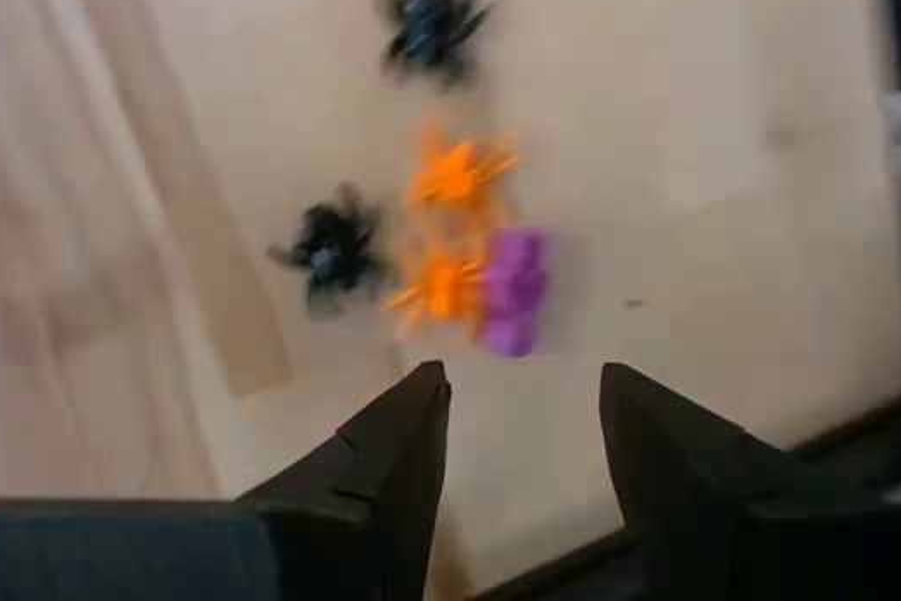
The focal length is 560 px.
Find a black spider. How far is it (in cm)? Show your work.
Pixel: (432, 14)
Opposite edges: (388, 11), (467, 38)
Size in pixels = √((467 − 388)² + (38 − 11)²) = 83 px
Physical size ≈ 2.2 cm
Depth = focal length × physical size ÷ size in pixels = 560 × 2.2 ÷ 83 = 14.8 cm
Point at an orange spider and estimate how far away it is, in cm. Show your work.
Pixel: (447, 292)
Opposite edges: (434, 242), (434, 318)
Size in pixels = 318 − 242 = 76 px
Physical size ≈ 2.1 cm
Depth = focal length × physical size ÷ size in pixels = 560 × 2.1 ÷ 76 = 15.5 cm
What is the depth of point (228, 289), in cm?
14.2
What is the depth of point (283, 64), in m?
0.139
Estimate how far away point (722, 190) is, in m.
0.182
